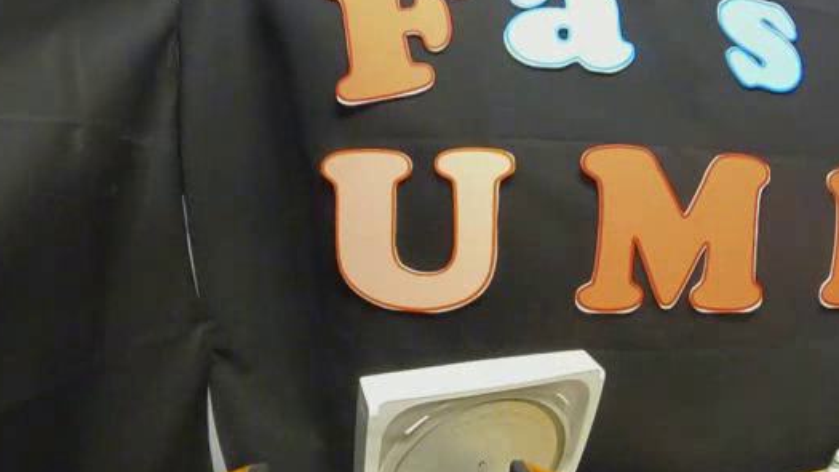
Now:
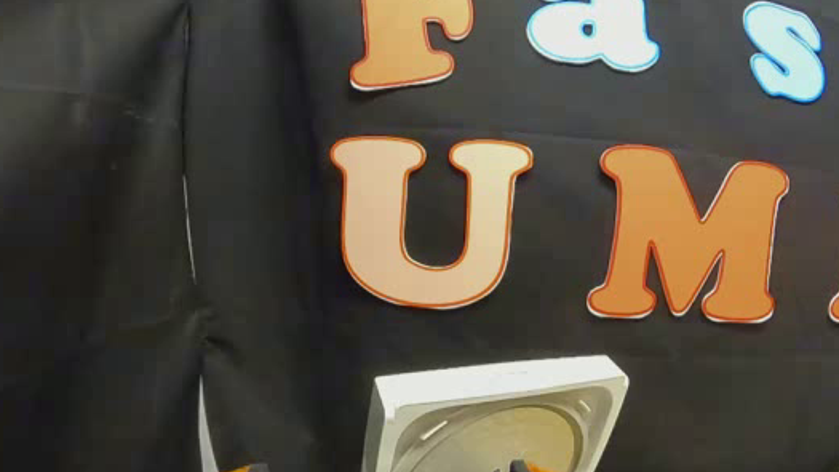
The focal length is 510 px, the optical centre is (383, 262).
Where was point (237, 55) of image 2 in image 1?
[226, 75]
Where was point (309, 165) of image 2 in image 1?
[302, 179]
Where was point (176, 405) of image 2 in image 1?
[186, 414]
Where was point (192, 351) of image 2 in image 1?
[198, 362]
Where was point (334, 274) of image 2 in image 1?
[331, 283]
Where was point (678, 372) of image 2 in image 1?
[669, 363]
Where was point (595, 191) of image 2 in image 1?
[577, 191]
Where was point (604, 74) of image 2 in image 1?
[581, 76]
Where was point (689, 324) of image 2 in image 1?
[678, 316]
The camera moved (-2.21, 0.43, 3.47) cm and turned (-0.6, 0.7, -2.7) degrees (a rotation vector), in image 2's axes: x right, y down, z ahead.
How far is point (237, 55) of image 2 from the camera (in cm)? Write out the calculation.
Match in image 1: (226, 75)
Lens distortion: too large to triangulate
Estimated depth ≈ 85.5 cm
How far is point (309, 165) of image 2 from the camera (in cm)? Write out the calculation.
Match in image 1: (302, 179)
Lens distortion: too large to triangulate
Estimated depth ≈ 89.3 cm
